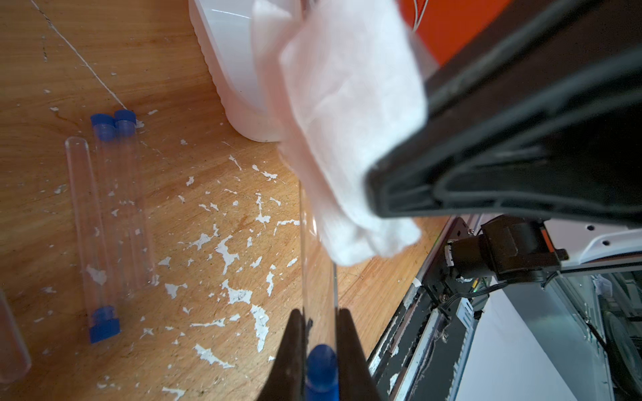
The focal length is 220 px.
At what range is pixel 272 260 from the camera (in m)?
0.251

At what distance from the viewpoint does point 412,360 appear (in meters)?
0.296

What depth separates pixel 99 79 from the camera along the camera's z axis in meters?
0.231

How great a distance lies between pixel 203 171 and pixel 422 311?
350 mm

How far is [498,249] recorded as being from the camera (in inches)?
13.26

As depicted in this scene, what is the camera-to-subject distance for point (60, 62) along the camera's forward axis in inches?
8.64

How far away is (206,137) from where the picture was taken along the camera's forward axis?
26.6cm

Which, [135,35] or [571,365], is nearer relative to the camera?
[135,35]

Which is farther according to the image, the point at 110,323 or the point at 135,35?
the point at 135,35

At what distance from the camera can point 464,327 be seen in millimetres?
365

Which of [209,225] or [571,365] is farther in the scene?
[571,365]

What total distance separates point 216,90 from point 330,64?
299 mm

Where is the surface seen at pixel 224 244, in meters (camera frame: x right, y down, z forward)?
(-0.104, 0.049, 0.232)

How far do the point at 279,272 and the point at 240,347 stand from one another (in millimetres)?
72

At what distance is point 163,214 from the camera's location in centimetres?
21.5

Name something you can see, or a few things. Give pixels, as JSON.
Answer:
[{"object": "white tub", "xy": [226, 52]}]

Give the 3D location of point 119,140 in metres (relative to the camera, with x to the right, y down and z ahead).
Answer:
(-0.197, -0.048, 0.215)

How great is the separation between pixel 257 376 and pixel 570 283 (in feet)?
2.983
